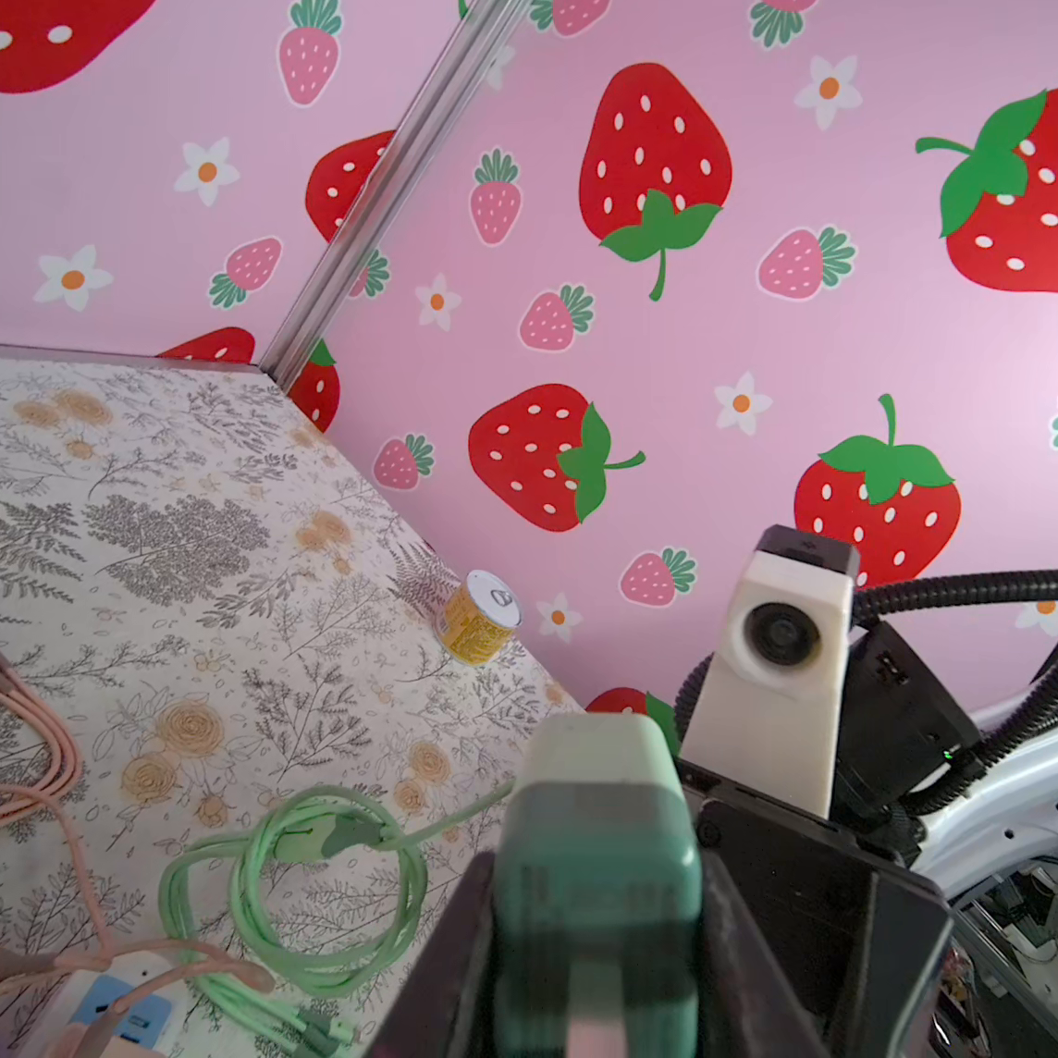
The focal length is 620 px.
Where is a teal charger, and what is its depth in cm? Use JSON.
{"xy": [596, 863], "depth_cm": 7.9}
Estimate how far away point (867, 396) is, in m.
0.672
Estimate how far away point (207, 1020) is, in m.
0.309
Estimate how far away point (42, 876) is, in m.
0.302
